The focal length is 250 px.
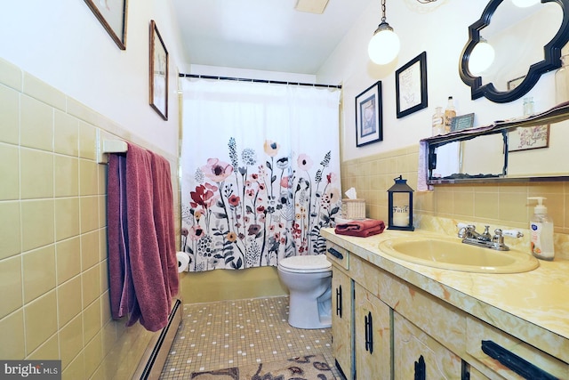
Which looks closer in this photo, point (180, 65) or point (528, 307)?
point (528, 307)

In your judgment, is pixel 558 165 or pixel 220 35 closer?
pixel 558 165

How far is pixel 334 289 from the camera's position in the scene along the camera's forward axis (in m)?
1.40

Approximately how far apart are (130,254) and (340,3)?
2157mm

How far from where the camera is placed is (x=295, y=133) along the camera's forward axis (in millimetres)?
2285

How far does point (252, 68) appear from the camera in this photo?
293cm

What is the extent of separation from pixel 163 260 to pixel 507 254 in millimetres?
1328

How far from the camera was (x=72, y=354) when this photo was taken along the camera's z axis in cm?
69

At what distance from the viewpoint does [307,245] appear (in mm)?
2299

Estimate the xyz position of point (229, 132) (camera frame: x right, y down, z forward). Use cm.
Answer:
(-47, -50, 216)

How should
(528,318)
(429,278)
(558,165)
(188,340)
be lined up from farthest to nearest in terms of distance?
(188,340), (558,165), (429,278), (528,318)

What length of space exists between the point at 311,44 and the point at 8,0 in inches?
92.7

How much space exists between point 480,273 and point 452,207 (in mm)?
632

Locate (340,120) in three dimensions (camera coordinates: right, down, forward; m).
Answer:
(0.55, -0.68, 2.46)

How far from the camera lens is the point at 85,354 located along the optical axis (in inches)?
29.5

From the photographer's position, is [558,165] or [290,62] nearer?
[558,165]

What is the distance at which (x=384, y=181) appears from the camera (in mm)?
1772

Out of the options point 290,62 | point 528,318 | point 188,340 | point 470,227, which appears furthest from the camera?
point 290,62

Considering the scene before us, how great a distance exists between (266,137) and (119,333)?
1.69 m

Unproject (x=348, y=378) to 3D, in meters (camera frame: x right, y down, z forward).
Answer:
(0.31, 0.91, 1.21)

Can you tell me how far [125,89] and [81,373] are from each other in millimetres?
1006

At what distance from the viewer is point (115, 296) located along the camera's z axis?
0.89m

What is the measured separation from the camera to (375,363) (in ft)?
3.31
